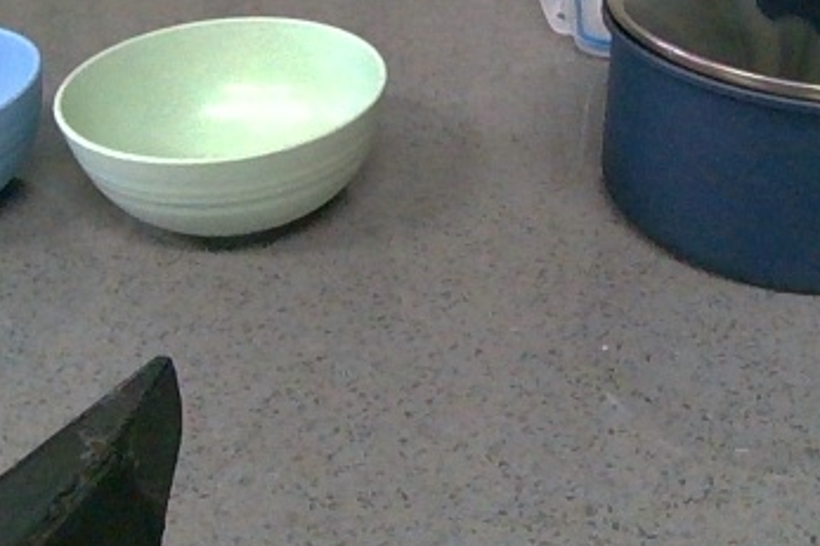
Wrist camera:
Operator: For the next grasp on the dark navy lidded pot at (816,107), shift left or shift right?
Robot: Right.
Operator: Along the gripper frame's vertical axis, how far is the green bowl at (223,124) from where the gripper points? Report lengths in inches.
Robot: Down: 5.3 inches.
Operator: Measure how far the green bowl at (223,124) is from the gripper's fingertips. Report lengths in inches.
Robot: 14.7 inches.
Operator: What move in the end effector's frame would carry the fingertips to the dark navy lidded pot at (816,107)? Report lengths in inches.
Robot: Right: 4.1 inches, down: 2.6 inches, forward: 8.0 inches.
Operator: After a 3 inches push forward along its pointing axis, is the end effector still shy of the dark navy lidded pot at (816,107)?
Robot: Yep.
